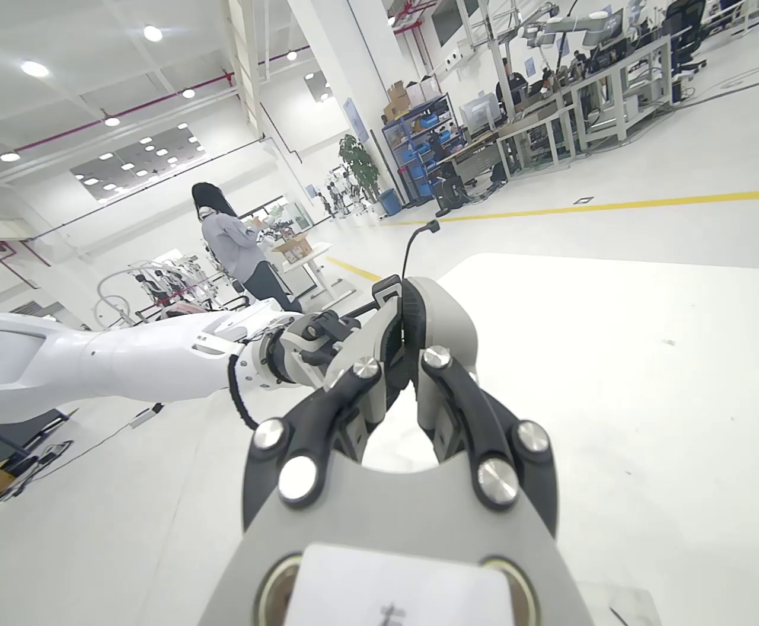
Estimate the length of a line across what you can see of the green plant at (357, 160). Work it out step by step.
True size: about 127.8 cm
Opposite edges: (343, 138), (379, 192)
Apparent size = sqrt((379 - 343)^2 + (192 - 138)^2) = 65 px
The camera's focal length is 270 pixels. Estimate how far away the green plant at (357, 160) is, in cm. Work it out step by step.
Depth = focal length * true size / apparent size = 270 * 127.8 / 65 = 530.9 cm
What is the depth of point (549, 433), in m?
0.313
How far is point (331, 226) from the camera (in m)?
6.164
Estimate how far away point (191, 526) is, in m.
1.324
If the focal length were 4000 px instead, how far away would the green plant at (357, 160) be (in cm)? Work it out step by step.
Depth = focal length * true size / apparent size = 4000 * 127.8 / 65 = 7864.6 cm
